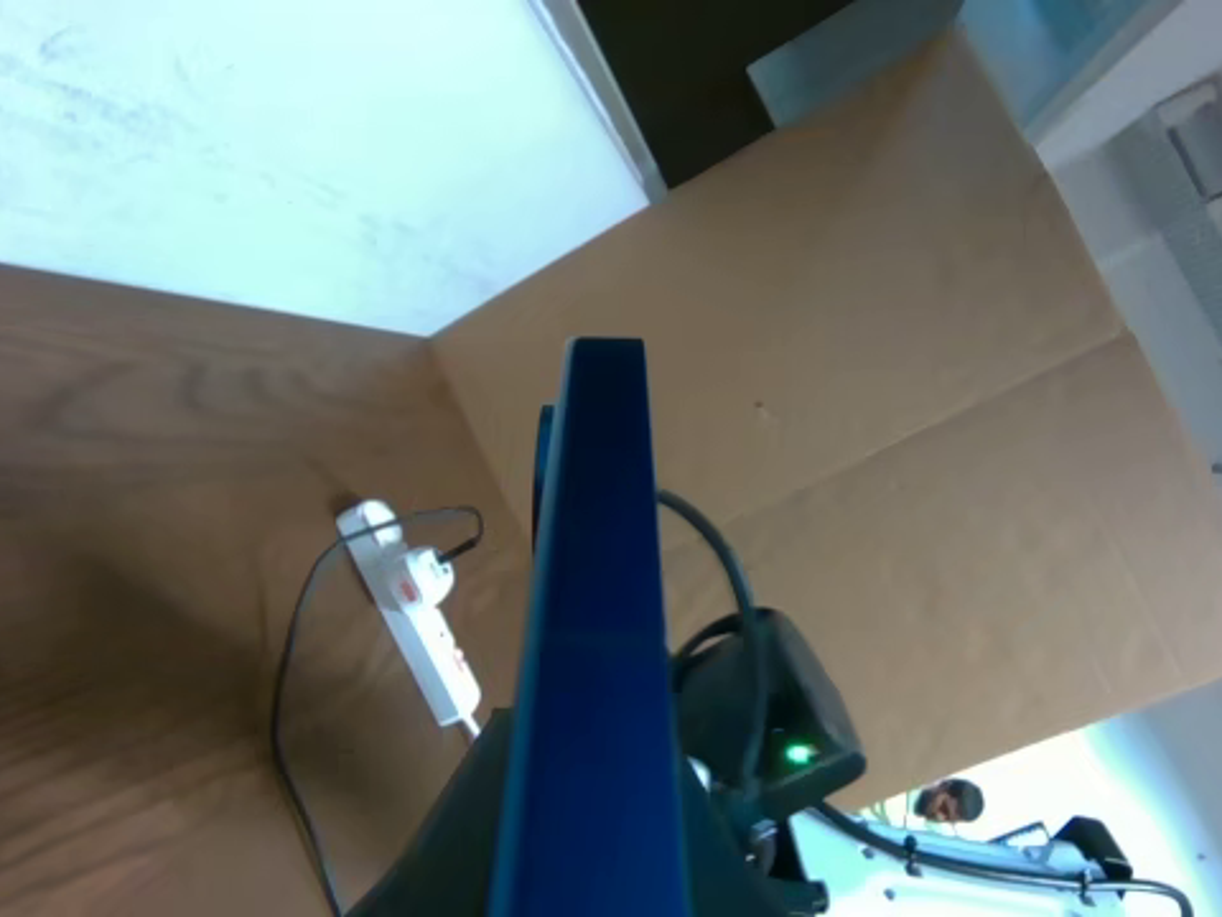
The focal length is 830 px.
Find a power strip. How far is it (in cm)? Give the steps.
Pixel: (408, 576)
Opposite edges: (368, 499), (475, 705)
Apparent size = √((475 - 368)² + (705 - 499)²) = 232 px
Physical size ≈ 20.5 cm
Depth = focal length · physical size / apparent size = 830 · 20.5 / 232 = 73.3 cm
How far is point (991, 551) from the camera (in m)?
0.99
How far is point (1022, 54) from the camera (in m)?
2.75
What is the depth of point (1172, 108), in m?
2.82
